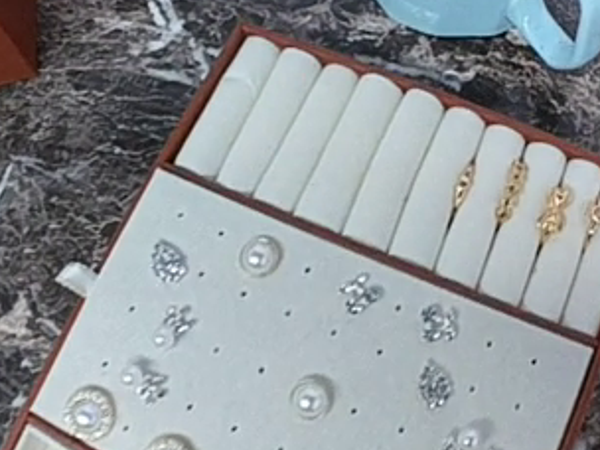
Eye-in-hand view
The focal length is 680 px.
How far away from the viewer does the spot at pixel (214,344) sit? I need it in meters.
The depth is 0.196 m.
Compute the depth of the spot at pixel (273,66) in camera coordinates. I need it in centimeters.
Roughly 23.0 cm from the viewpoint.
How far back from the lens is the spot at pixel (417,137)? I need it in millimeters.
216 mm or so.
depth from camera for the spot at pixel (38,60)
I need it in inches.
Roughly 10.4 in.
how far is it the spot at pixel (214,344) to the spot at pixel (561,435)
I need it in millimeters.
The distance is about 105 mm.
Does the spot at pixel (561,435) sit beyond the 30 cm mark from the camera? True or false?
false
